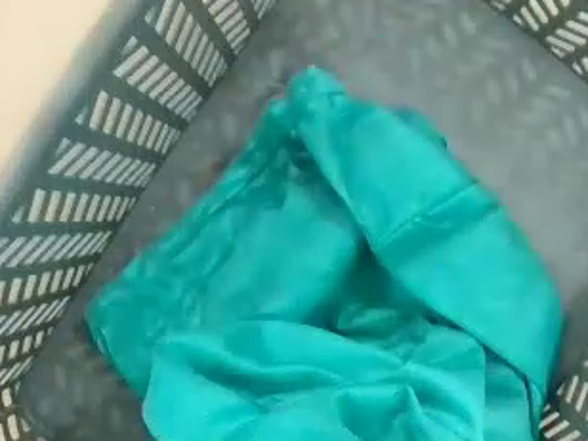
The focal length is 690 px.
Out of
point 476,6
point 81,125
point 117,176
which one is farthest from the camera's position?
point 476,6

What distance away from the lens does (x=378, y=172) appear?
249 millimetres

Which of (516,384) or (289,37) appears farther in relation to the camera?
(289,37)

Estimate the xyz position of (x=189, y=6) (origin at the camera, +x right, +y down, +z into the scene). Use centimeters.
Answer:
(-3.1, -6.7, 20.8)

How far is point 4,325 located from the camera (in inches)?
9.27

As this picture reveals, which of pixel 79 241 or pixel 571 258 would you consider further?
pixel 571 258

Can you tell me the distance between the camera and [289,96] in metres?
0.251

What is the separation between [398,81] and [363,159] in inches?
2.47

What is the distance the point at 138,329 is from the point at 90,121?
10.9 cm

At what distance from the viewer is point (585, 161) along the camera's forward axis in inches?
11.47

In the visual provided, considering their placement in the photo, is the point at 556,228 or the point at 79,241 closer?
the point at 79,241

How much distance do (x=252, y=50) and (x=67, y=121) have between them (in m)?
0.129

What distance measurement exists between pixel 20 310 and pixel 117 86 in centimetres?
9.8

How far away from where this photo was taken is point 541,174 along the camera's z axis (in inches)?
11.51

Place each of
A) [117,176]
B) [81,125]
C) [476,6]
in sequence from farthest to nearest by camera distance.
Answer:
[476,6] → [117,176] → [81,125]

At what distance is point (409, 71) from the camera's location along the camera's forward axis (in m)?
0.293

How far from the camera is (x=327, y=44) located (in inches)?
11.54

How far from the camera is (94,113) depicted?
0.196 m

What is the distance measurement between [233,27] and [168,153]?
6.4 centimetres

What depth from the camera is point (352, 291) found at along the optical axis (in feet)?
0.856

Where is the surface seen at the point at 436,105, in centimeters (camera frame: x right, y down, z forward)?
(6.2, -5.0, 29.3)

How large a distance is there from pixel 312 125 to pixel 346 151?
0.015 m

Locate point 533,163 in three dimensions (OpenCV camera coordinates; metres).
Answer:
(0.105, -0.027, 0.292)
